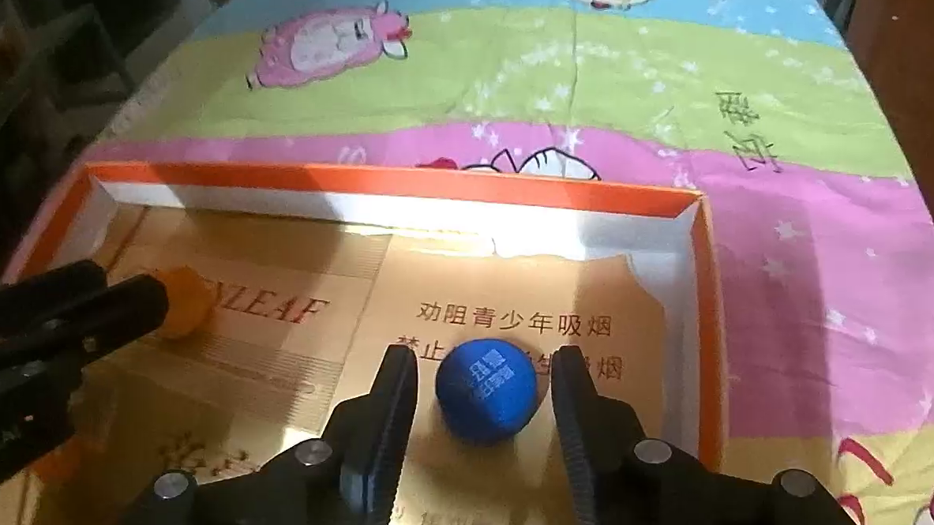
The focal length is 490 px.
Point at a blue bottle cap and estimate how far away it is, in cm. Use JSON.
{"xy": [485, 381], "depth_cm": 13.2}
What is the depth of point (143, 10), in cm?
194.4
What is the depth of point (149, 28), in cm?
201.1
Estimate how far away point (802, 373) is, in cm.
13.8
